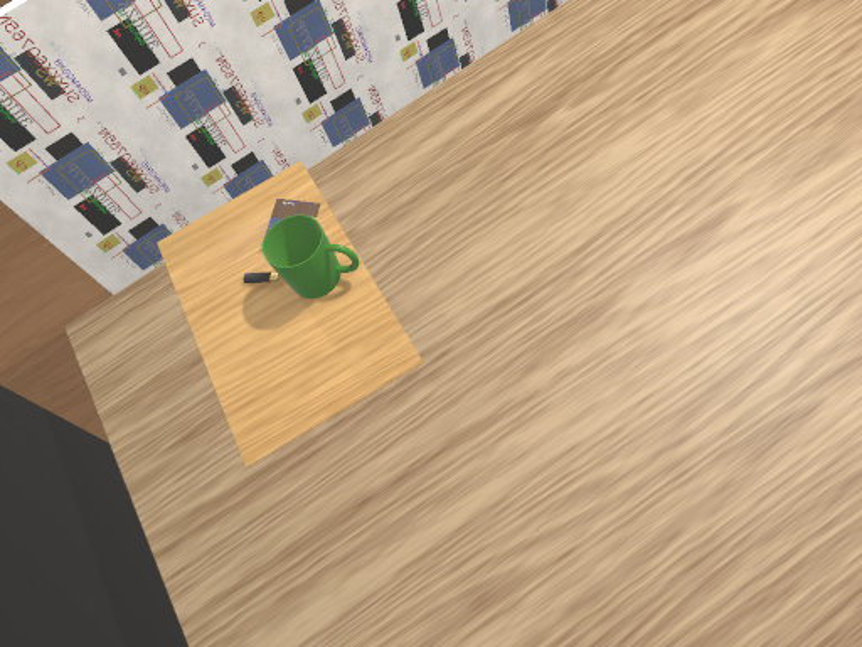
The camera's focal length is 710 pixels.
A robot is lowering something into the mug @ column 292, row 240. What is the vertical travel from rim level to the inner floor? 8.6 cm
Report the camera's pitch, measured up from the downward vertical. 31°
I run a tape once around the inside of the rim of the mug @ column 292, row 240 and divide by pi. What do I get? 8.1 cm
